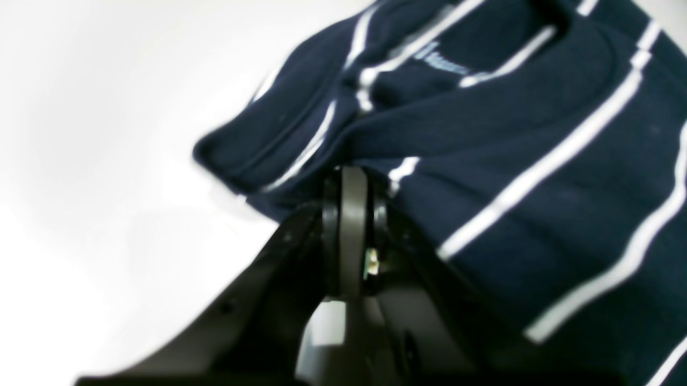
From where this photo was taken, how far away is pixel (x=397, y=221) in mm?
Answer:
87 millimetres
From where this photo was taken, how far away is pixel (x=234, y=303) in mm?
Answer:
59 millimetres
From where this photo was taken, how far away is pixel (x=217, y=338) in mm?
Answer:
51 millimetres
